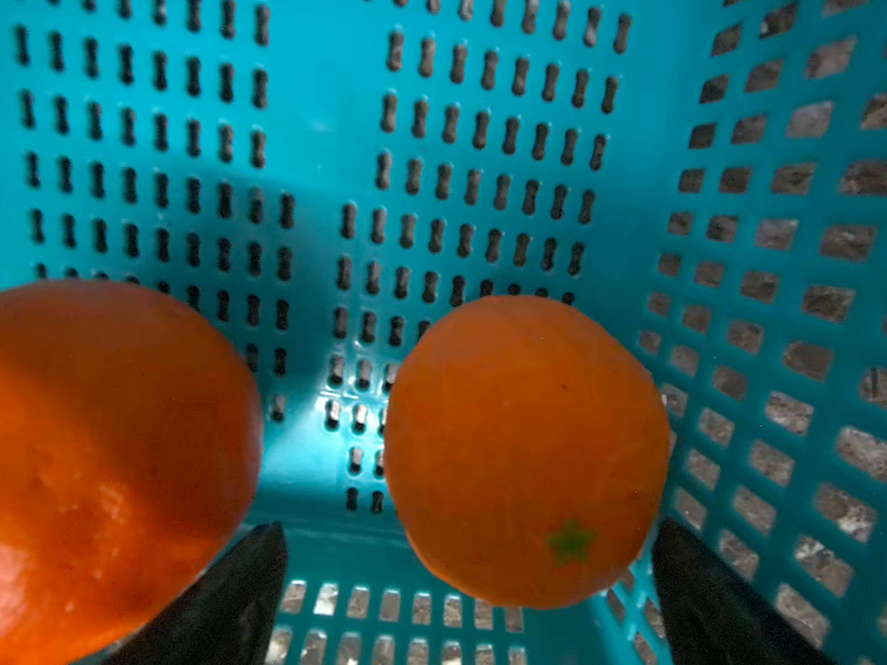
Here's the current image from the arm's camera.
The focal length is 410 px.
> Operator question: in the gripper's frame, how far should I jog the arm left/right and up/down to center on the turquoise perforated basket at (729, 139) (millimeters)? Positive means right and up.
69, 77
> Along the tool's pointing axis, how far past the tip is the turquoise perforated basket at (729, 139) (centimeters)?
5.4
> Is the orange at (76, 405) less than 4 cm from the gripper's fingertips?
no
